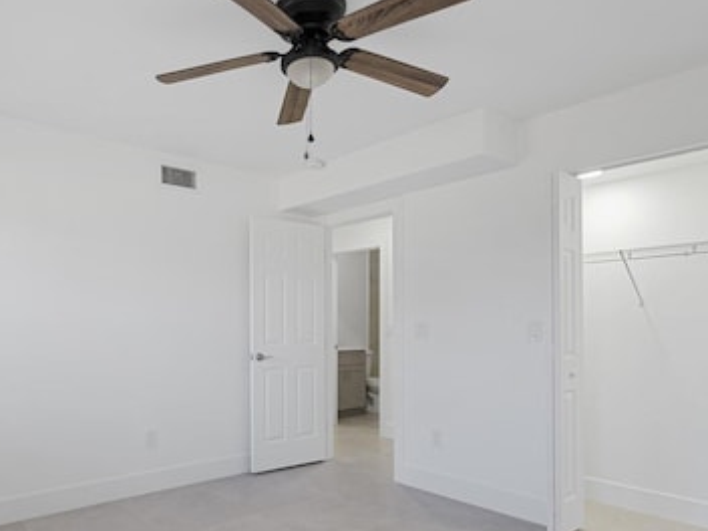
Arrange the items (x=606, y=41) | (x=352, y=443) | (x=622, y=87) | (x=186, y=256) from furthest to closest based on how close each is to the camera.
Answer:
(x=352, y=443)
(x=186, y=256)
(x=622, y=87)
(x=606, y=41)

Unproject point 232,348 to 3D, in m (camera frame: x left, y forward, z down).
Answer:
(1.03, 4.31, 0.70)

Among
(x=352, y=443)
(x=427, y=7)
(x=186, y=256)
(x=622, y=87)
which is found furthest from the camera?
(x=352, y=443)

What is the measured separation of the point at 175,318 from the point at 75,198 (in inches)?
44.6

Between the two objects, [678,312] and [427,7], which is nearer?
[427,7]

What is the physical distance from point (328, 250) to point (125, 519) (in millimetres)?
2925

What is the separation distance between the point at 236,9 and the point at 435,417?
3.03m

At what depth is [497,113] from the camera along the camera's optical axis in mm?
3627

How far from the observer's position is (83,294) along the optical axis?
3.41m

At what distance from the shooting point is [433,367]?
163 inches

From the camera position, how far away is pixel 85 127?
3.42 meters

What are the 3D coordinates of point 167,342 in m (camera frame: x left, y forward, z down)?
(1.43, 3.88, 0.59)

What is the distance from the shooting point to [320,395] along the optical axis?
4842mm

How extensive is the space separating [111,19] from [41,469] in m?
2.68

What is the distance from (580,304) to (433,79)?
6.45ft

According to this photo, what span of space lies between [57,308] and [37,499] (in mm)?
1247

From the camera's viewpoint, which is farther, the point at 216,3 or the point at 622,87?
the point at 622,87

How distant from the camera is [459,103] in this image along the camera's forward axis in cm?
345

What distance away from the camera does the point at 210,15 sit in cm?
232

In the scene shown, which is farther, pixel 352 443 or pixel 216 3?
pixel 352 443

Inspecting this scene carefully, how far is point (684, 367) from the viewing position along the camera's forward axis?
391 cm

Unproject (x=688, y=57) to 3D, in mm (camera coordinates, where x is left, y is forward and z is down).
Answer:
(-1574, 3088, -981)

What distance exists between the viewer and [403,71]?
93.3 inches
